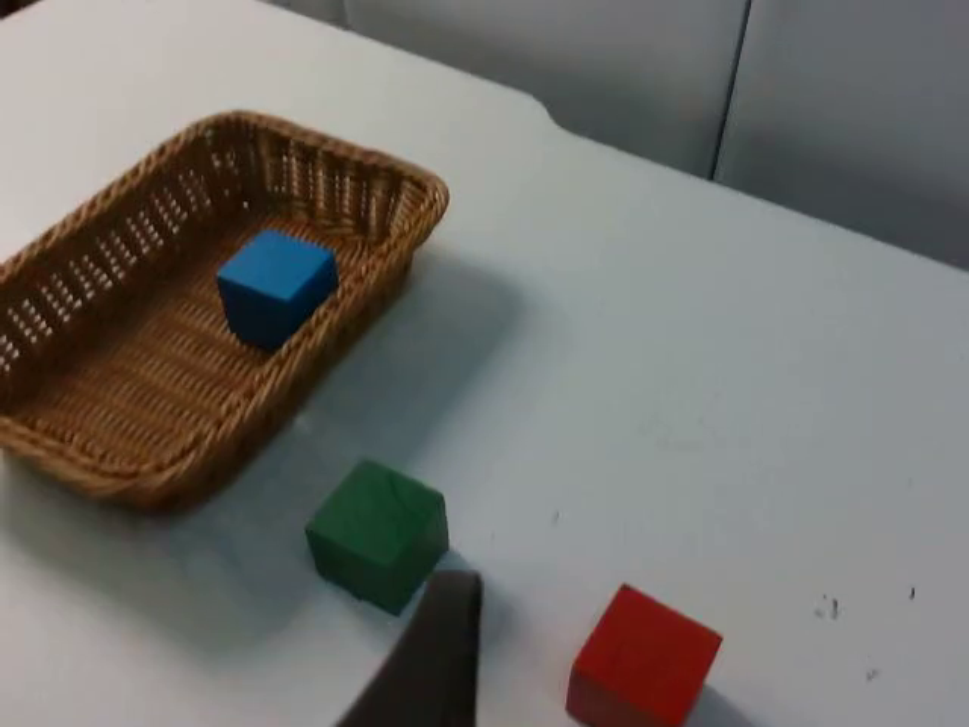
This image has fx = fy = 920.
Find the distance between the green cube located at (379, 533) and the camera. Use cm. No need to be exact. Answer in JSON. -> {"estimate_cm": 43}
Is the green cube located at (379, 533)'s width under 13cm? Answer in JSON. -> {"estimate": true}
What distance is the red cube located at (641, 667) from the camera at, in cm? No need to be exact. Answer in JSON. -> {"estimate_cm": 39}
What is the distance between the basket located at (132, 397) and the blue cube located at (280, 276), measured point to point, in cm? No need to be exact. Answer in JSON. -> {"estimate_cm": 11}
